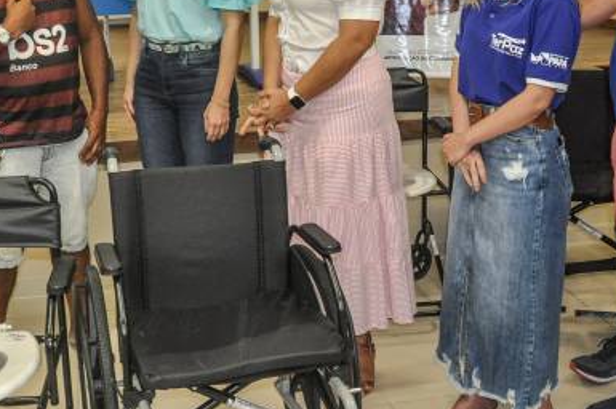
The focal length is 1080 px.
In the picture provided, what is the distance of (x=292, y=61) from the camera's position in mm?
3081

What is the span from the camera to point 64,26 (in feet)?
10.1

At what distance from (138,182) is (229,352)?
52 centimetres

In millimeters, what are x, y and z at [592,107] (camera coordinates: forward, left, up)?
(3949, -1032, 354)

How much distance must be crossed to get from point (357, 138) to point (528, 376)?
79cm

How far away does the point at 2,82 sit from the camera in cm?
303

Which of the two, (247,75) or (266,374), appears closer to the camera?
(266,374)

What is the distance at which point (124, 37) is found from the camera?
8152mm

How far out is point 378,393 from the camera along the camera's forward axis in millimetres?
3450

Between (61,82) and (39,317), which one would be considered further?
(39,317)

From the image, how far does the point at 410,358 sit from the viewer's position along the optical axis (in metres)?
3.70

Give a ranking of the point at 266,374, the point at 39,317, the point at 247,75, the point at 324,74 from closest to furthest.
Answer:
the point at 266,374
the point at 324,74
the point at 39,317
the point at 247,75

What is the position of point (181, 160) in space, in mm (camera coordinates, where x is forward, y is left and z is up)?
(3401, 402, 140)

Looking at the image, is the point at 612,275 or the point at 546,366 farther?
the point at 612,275

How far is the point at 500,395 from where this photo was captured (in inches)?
118

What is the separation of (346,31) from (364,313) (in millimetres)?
828

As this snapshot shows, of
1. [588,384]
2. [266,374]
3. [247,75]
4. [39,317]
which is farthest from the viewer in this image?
[247,75]

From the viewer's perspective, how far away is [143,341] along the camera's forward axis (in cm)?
251

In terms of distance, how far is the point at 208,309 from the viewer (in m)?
2.70

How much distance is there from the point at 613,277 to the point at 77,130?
7.67 feet

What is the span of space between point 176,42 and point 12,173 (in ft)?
2.05

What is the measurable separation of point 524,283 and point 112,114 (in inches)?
121

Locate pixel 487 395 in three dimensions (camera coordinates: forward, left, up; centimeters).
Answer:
(305, -49, -52)
